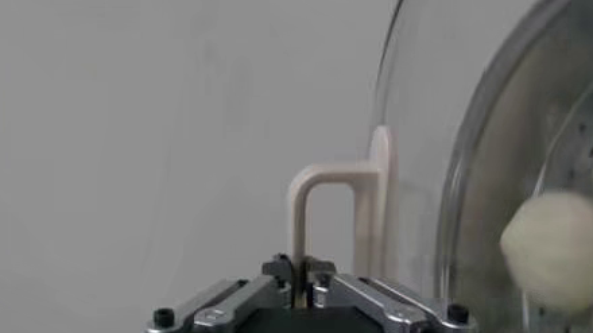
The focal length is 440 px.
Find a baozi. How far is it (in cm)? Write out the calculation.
Location: (558, 248)
Edge pixels: (557, 192), (557, 312)
Span in pixels = 312 − 192 = 120 px
Physical span ≈ 7.7 cm
Depth = focal length × physical span ÷ span in pixels = 440 × 7.7 ÷ 120 = 28.2 cm
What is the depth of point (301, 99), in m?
0.513
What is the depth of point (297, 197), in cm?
23.9
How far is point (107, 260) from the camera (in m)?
0.521
